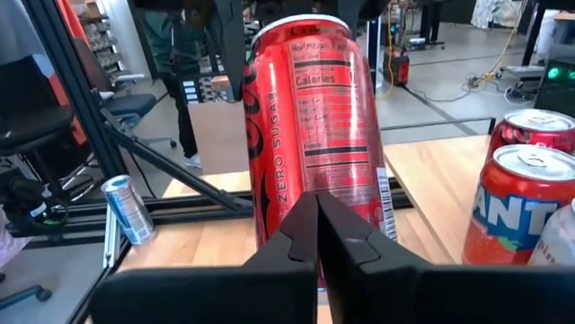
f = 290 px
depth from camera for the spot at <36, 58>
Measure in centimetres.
roughly 225.8 centimetres
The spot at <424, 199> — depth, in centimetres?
roughly 38.5 centimetres
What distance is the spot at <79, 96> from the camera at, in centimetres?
roughly 48.2 centimetres
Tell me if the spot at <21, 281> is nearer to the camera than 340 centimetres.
yep
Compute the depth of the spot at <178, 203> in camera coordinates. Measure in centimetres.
roughly 65.9 centimetres
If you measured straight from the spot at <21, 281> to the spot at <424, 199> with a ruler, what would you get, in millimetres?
roughly 2082 millimetres
